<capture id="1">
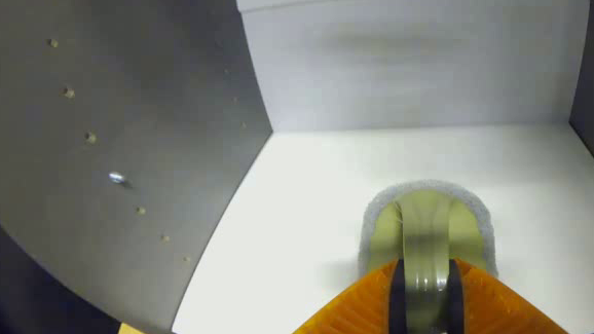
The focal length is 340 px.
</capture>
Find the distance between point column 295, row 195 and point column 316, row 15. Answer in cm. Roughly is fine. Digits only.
18
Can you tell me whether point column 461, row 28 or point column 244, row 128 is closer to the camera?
point column 461, row 28
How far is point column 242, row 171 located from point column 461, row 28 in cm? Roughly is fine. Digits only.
25
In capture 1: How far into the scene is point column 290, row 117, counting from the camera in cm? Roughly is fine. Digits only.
36
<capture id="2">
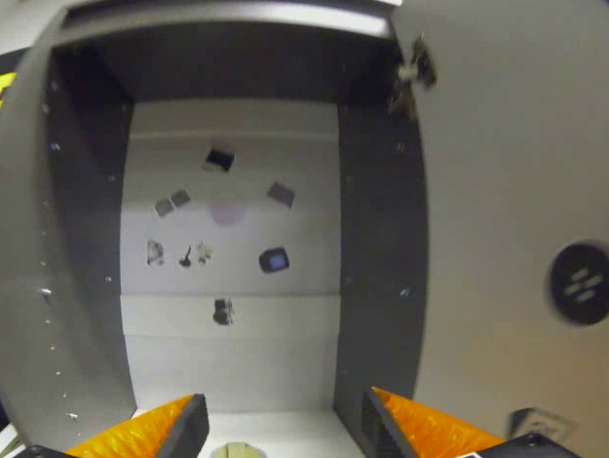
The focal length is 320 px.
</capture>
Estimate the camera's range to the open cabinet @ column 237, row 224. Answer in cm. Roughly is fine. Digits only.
45
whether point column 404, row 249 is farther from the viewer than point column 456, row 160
yes
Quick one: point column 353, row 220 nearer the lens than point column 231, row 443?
no
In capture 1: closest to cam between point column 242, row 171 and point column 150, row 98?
point column 150, row 98
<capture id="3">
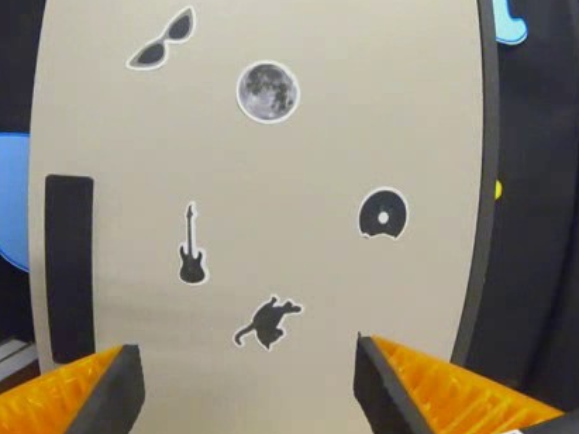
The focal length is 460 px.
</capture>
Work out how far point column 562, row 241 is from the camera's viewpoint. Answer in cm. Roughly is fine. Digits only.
109
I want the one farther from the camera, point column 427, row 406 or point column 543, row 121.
point column 543, row 121
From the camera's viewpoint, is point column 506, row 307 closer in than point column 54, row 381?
no
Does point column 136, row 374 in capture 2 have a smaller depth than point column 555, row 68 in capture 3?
yes
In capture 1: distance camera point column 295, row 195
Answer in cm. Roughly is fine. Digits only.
29
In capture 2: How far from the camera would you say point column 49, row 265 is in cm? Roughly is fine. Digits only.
24
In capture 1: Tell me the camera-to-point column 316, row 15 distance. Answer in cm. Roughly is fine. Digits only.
27
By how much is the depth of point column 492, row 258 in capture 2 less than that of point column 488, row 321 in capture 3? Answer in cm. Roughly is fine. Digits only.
92
